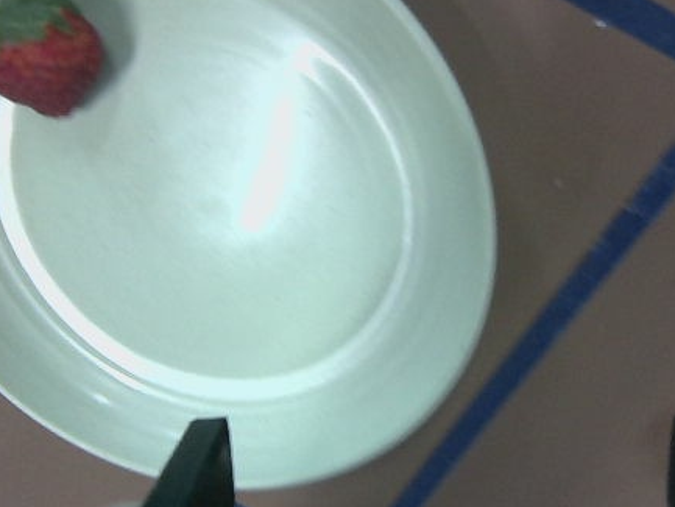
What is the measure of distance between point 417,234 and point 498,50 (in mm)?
56

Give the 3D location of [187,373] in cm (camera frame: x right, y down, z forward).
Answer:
(-5.3, 4.3, 26.6)

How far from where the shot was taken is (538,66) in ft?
0.64

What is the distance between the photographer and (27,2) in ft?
0.67

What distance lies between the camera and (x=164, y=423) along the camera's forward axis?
0.27 metres

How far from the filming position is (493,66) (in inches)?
7.75

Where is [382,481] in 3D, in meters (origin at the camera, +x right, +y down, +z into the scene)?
(0.017, 0.085, 0.272)

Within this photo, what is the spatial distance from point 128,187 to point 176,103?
3.5 cm

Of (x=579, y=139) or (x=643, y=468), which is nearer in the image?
(x=579, y=139)

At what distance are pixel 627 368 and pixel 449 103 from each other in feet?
0.35

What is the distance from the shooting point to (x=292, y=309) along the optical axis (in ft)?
0.79

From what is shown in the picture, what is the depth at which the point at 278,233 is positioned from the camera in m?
0.23

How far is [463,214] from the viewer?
0.644ft

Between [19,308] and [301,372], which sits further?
[19,308]

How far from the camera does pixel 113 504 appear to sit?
0.32 meters

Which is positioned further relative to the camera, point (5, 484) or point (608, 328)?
point (5, 484)

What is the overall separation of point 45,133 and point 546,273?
0.16 m

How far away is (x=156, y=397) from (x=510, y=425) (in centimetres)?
12.7

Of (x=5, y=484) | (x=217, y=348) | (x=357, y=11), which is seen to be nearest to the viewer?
(x=357, y=11)

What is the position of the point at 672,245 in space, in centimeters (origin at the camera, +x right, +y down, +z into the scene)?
(9.6, -0.2, 20.3)

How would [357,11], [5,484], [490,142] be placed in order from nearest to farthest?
[357,11]
[490,142]
[5,484]

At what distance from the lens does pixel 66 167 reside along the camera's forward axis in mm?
244

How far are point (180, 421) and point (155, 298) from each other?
0.05 meters
